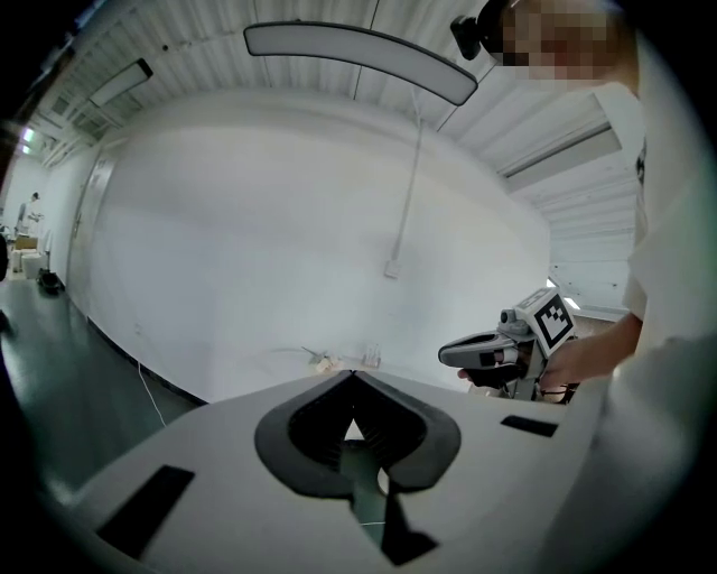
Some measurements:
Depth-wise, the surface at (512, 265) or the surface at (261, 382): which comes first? The surface at (261, 382).
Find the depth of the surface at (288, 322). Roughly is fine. 38 inches.
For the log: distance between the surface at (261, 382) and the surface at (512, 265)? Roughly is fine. 90 inches.
